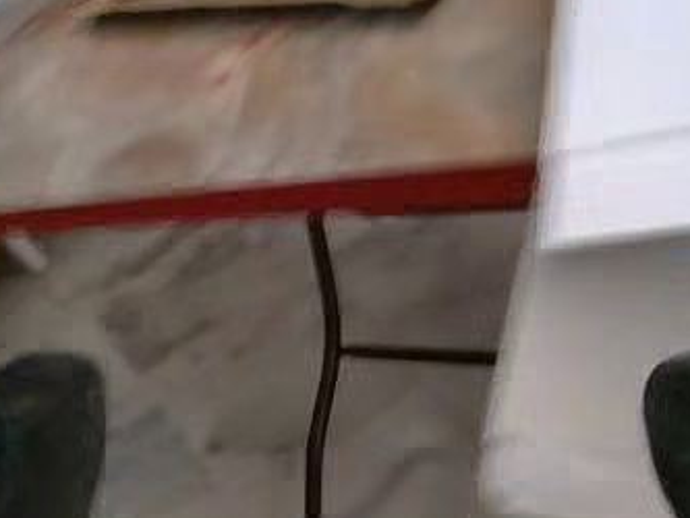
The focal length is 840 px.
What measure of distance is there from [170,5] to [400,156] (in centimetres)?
16.9

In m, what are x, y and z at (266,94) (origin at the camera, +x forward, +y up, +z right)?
(0.294, 0.056, -0.028)

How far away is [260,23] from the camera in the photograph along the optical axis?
1.072 ft

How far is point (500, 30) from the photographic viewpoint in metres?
0.26

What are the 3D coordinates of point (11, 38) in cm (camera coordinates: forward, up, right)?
(44.9, 11.8, -18.0)

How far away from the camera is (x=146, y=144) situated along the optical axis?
312 millimetres

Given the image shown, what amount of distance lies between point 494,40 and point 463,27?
0.01 m

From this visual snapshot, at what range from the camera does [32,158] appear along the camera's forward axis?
0.35 metres

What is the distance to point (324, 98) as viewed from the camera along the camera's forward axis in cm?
27.7

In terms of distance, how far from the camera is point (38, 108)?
376mm

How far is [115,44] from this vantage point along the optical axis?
379mm

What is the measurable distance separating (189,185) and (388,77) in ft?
0.24

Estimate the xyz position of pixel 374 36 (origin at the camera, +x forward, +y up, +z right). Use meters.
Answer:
(0.285, 0.072, 0.009)

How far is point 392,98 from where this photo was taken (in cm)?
26.1

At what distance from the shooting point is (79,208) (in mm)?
317
